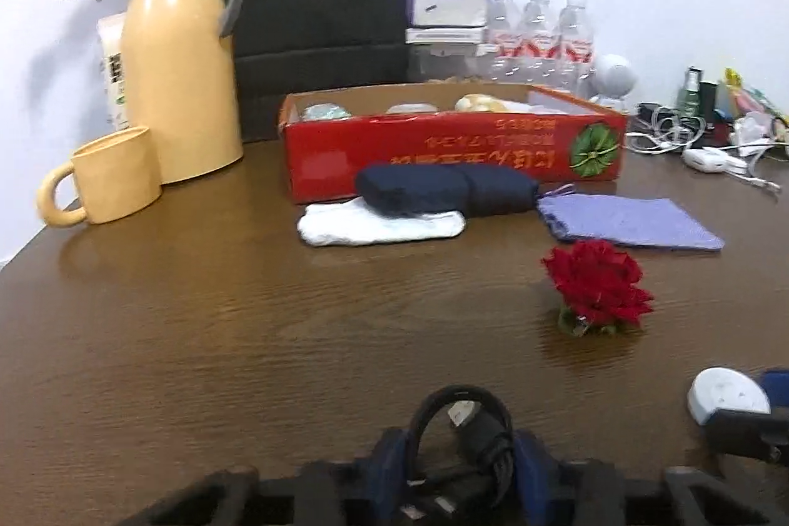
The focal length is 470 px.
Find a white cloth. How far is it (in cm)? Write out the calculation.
Position in the image: (369, 227)
Endpoints: (296, 227), (460, 213)
Size in the image = √((460 − 296)² + (227 − 213)²) = 165 px
True size ≈ 11.5 cm
Depth = focal length × true size ÷ size in the image = 470 × 11.5 ÷ 165 = 32.8 cm
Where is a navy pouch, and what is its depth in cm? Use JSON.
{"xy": [444, 189], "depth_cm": 31.3}
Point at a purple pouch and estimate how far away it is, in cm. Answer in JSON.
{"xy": [634, 221], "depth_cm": 34.5}
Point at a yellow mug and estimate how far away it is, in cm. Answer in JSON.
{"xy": [107, 179], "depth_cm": 32.8}
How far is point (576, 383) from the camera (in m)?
0.20
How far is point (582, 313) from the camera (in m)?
0.22
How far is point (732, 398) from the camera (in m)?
0.18
